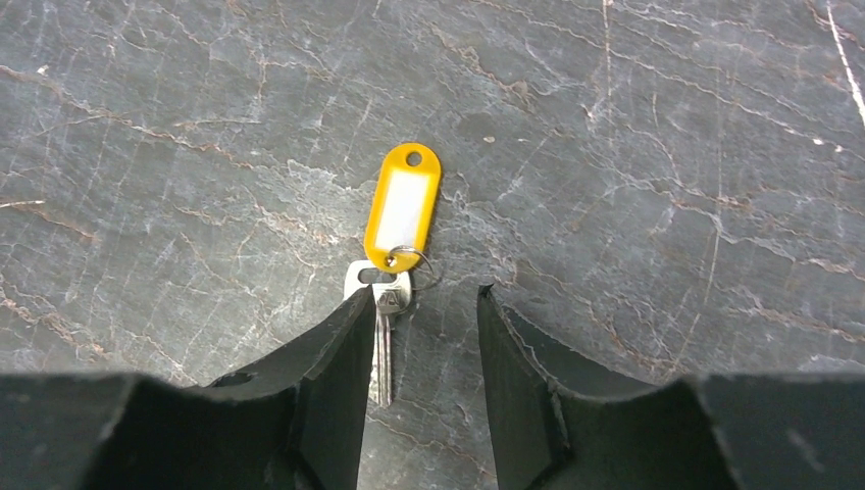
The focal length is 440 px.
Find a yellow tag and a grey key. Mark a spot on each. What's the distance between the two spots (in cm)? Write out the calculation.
Yellow tag: at (404, 201), depth: about 15.9 cm
Grey key: at (392, 293), depth: about 16.0 cm
Offset in the image plane: about 3.3 cm
Depth offset = 16.0 - 15.9 = 0.1 cm
Straight-line distance = sqrt(offset in the image plane^2 + depth offset^2) = sqrt(3.3^2 + 0.1^2) = 3.3 cm
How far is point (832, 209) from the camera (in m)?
0.15
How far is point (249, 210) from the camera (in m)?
0.17
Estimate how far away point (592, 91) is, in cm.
16.1
